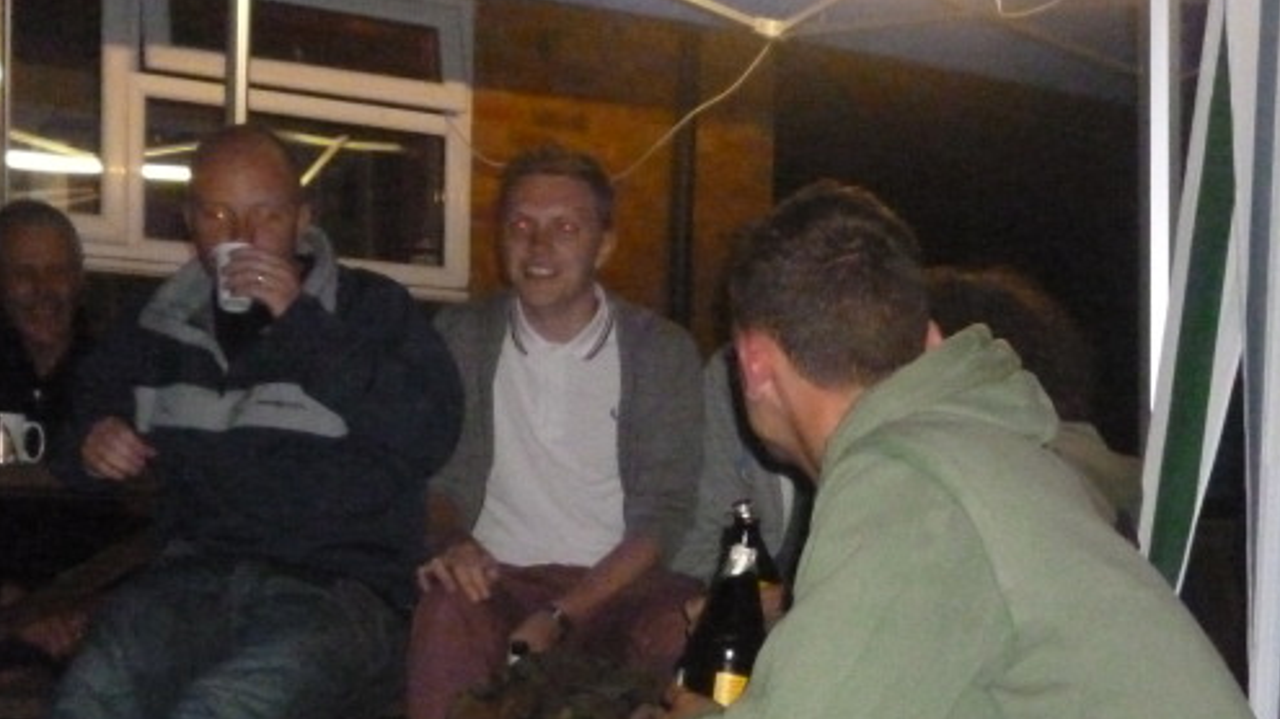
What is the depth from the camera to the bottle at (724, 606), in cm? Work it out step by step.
Edges: (750, 506), (686, 694)
True size parallel to the image plane ≈ 18.2 cm
Size in pixels = sqrt((750 - 686)^2 + (694 - 506)^2) = 199 px
Focal length ≈ 2140 px
Distance = focal length * true size / size in pixels = 2140 * 18.2 / 199 = 195.7 cm
